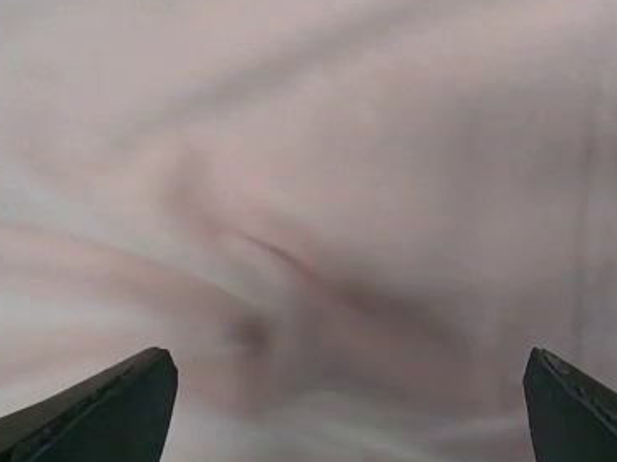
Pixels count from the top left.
The camera is separated from point (353, 250) by 175mm.
The distance between the camera and point (335, 158) comes out to 169mm.
Weighing point (414, 276) against point (195, 427) for camera distance, the nearer is point (414, 276).
